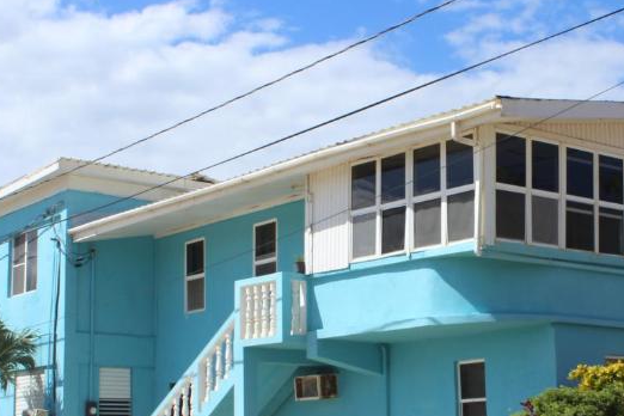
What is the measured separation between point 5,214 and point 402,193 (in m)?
12.0

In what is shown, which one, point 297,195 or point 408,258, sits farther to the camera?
point 297,195

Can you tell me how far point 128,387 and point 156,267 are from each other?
8.33ft

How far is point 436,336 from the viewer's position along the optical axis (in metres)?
17.9

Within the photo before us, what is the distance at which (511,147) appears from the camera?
54.5 ft

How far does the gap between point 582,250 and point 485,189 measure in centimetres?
215

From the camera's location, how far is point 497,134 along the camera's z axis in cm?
1640

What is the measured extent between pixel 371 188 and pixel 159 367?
8.08 meters

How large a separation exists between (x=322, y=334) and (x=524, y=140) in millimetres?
4410

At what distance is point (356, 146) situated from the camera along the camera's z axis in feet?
57.3

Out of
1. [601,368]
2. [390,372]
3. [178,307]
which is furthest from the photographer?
[178,307]

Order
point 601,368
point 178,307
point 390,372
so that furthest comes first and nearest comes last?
point 178,307
point 390,372
point 601,368

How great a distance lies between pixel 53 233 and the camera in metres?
24.3

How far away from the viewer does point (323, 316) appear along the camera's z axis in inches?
723

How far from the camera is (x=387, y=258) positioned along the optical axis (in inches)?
684

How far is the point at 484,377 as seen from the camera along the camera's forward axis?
56.8 feet

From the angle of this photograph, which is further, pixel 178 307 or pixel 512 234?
pixel 178 307

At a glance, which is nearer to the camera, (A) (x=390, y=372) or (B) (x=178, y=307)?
(A) (x=390, y=372)

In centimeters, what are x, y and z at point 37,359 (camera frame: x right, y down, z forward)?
(-554, 308, 2421)

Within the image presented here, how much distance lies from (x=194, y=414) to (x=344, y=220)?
4.57m

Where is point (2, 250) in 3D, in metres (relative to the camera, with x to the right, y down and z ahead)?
(-6.77, 0.96, 26.55)

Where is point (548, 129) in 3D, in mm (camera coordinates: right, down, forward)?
(3426, -1146, 16882)

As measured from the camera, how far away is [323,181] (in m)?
18.9
